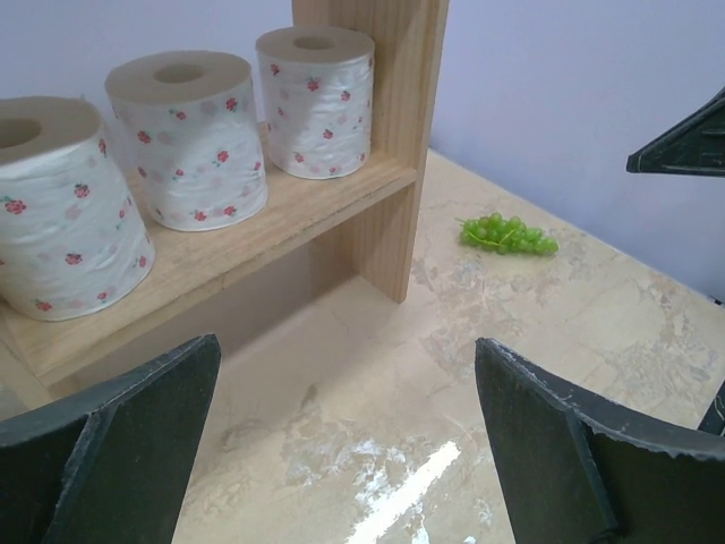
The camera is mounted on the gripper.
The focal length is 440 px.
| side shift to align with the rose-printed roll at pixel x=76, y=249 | Left: 0.179 meters |
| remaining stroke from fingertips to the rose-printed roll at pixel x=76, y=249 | 0.119 meters |
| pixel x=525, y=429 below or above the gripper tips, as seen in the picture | Below |
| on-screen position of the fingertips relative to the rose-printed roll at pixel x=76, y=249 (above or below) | Below |
